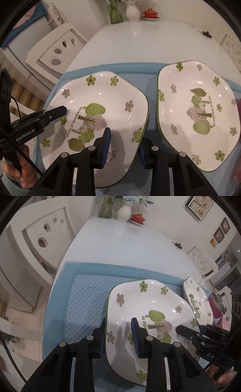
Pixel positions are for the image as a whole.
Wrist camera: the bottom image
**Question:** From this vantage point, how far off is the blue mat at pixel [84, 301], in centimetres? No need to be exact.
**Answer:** About 14 cm.

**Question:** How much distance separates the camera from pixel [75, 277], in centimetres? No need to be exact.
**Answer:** Somewhere near 15 cm.

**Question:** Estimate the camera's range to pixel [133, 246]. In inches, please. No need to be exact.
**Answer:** Maybe 11 in.

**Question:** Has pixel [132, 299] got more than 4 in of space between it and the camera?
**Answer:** Yes

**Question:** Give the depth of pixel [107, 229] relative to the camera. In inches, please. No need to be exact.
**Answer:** That's 13 in.

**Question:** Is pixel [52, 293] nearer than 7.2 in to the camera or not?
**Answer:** Yes

